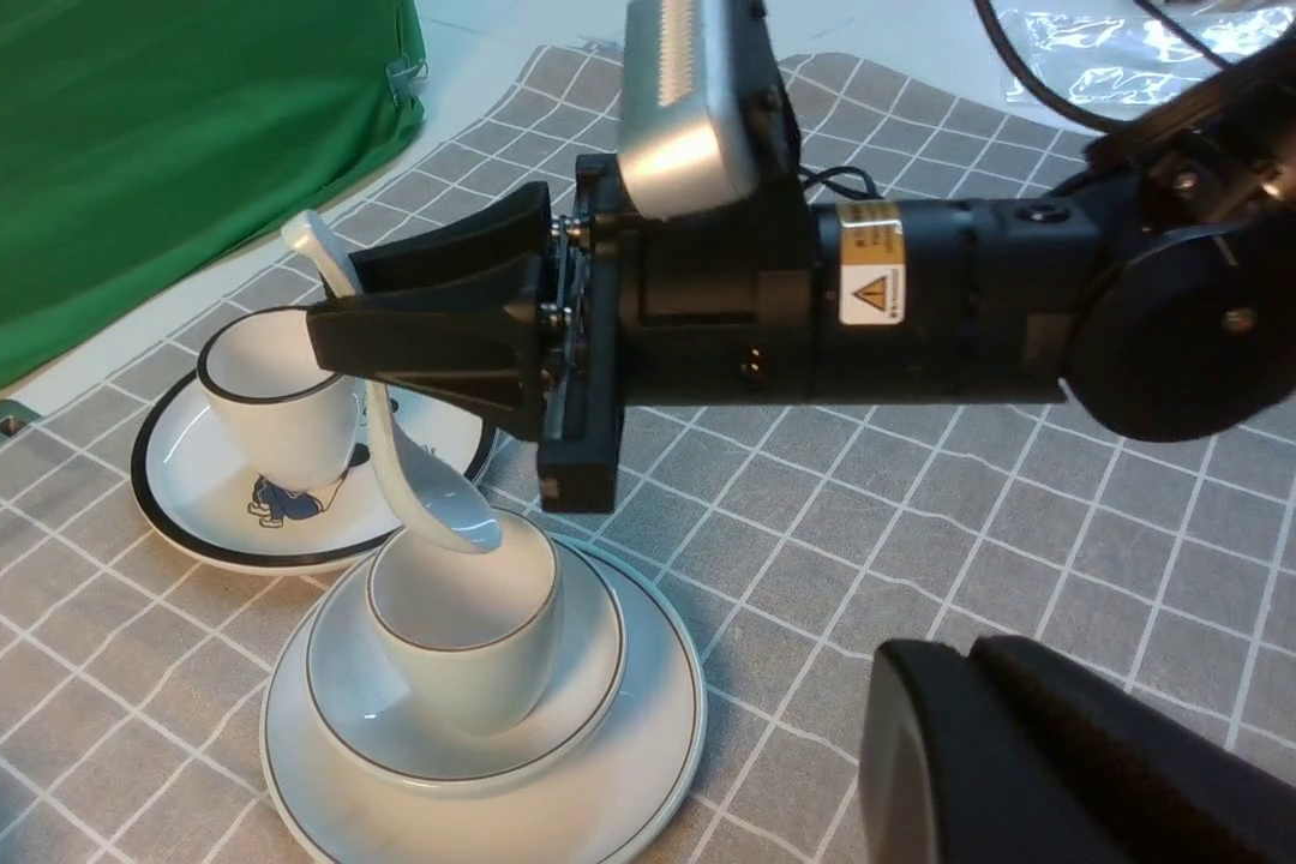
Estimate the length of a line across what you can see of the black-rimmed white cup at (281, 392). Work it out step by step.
Real size ≈ 9.3 cm
Edges: (230, 324), (342, 473)
Size in pixels = √((342 − 230)² + (473 − 324)²) = 186 px
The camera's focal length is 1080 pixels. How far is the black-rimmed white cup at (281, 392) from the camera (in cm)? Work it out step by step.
Distance = focal length × real size / size in pixels = 1080 × 9.3 / 186 = 54.0 cm
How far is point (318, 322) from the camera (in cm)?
31.6
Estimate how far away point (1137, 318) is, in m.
0.265
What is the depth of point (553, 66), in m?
0.909
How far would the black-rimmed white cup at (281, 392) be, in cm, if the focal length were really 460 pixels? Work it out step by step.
Distance = focal length × real size / size in pixels = 460 × 9.3 / 186 = 23.0 cm
